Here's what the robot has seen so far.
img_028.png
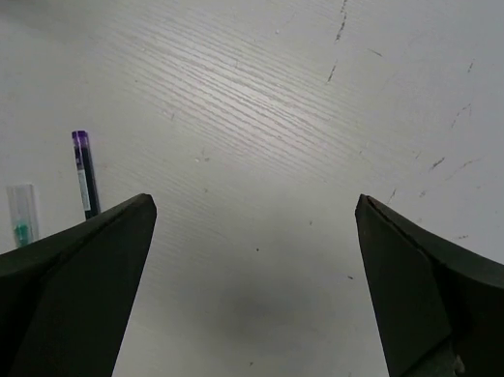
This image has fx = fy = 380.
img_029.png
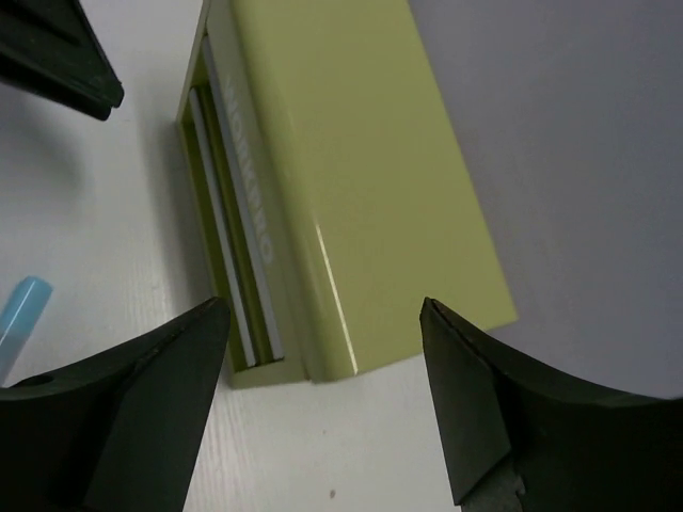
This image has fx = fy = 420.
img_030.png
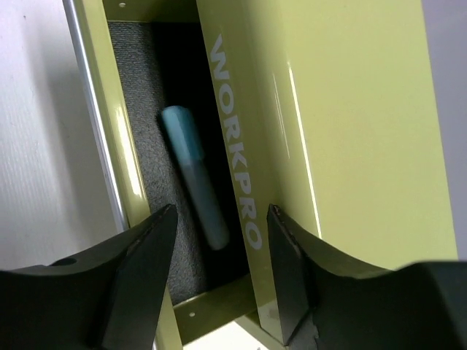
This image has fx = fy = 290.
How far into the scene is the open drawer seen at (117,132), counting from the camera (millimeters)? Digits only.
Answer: 159
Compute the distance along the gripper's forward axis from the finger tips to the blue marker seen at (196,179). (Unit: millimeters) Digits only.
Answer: 60
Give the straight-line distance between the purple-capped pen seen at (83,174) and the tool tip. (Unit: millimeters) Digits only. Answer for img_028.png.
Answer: 183
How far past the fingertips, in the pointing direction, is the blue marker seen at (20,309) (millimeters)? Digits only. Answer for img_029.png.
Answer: 83
